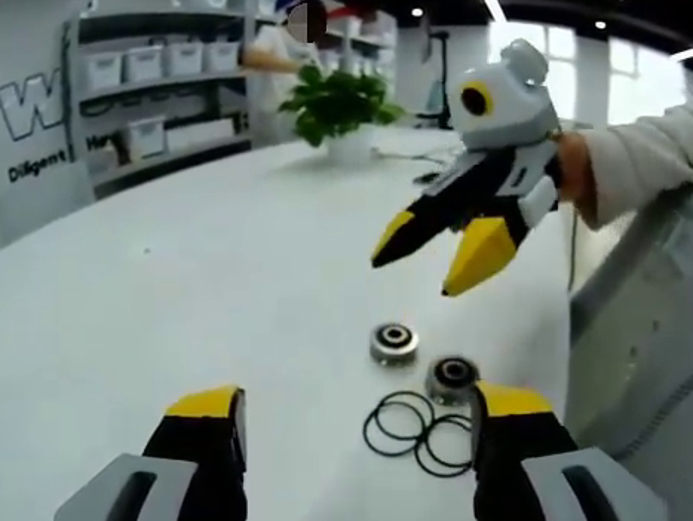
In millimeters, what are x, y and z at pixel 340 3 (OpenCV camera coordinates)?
(-105, -3507, 3272)

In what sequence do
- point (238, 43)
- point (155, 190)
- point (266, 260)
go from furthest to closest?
point (238, 43) > point (155, 190) > point (266, 260)

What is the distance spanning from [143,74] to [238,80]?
1.20 m

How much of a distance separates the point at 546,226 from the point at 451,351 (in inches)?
14.98

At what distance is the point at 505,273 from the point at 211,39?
3.03 meters

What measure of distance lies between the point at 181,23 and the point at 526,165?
271.0 centimetres

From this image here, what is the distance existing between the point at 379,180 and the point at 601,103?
205.68 inches

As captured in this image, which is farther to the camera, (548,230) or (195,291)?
(548,230)

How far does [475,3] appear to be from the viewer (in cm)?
352.3

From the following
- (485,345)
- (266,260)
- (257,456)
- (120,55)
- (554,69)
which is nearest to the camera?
(257,456)

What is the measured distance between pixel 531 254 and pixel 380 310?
25.9 centimetres

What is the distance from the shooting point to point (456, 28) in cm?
408.4

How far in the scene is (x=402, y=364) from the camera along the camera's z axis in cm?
25.4

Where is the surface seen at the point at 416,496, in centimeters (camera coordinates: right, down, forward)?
(4.2, 14.7, 15.2)

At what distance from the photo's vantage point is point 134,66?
1402 millimetres

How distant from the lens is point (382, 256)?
22.0 centimetres

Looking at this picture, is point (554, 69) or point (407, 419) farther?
point (554, 69)

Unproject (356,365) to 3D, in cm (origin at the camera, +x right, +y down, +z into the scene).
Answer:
(0.8, 8.9, 25.6)

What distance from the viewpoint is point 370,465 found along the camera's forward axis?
17.6cm

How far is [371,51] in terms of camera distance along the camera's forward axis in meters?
3.68

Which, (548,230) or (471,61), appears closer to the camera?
(548,230)

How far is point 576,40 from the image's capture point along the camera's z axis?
10.179 feet

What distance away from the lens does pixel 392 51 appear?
4.03m
